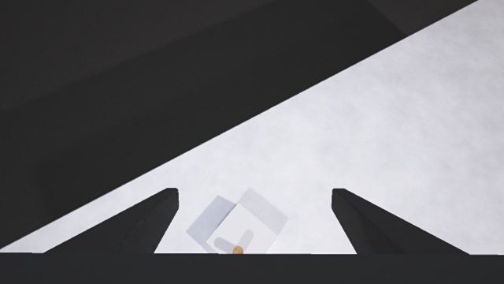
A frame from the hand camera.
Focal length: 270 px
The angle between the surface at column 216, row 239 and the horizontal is 0°.
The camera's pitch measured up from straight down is 25°.
